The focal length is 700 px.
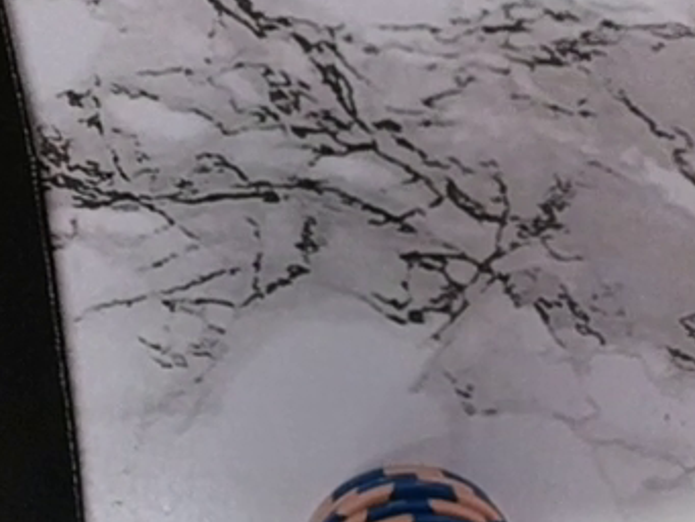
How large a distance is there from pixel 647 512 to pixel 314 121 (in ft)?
0.313

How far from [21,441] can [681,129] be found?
0.133m

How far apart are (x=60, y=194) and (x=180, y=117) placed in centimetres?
2.5

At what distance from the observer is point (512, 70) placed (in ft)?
0.379

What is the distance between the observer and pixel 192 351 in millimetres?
119

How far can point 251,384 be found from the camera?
4.68 inches

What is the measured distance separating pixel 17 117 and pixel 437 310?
0.266 feet

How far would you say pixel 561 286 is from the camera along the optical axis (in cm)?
11.8

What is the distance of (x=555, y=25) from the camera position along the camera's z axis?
115mm

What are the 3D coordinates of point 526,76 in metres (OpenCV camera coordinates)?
(0.030, -0.032, 0.116)

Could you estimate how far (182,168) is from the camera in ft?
0.382

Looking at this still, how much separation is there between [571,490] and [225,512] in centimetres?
6.4

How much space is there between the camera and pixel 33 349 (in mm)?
116

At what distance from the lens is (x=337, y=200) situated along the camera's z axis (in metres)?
0.117

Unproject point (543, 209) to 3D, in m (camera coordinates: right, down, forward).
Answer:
(0.033, -0.009, 0.117)

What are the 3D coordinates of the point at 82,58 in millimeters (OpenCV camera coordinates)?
(-47, -36, 115)

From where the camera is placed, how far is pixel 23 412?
0.117 m
